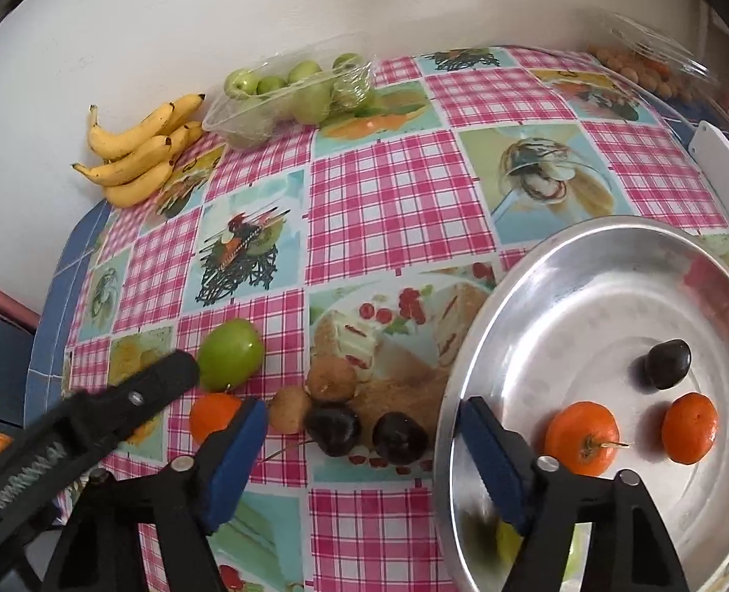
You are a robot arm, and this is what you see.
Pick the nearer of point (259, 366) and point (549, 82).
Point (259, 366)

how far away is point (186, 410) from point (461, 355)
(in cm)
Roughly 19.4cm

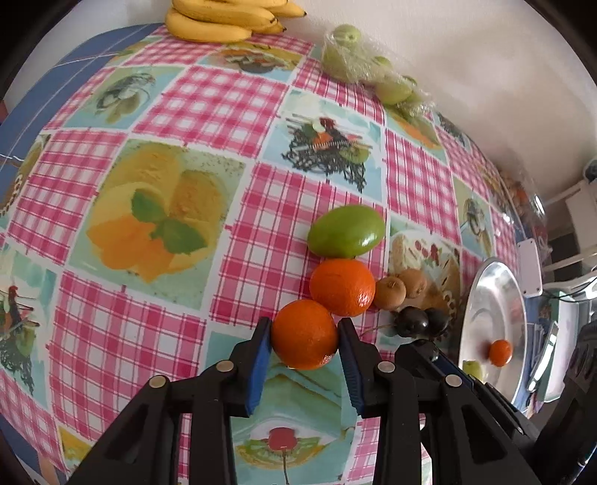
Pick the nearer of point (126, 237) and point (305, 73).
Point (126, 237)

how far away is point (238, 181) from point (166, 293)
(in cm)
Roughly 9.5cm

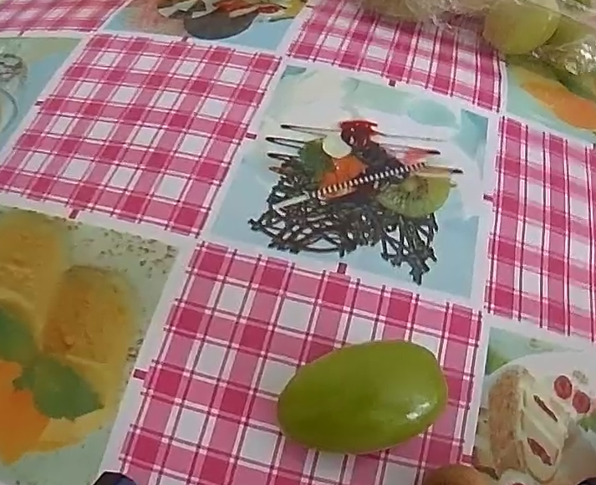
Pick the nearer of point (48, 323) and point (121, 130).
Point (48, 323)

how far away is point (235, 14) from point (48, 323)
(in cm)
Roughly 21.7cm

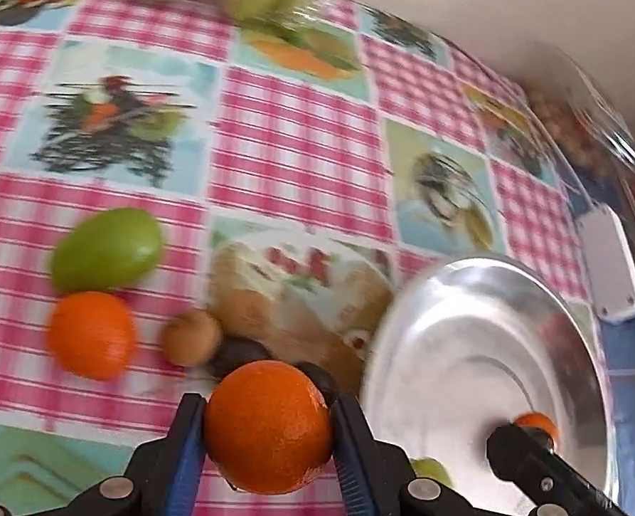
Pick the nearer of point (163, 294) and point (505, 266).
Point (163, 294)

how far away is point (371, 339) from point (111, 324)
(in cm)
Roughly 14.5cm

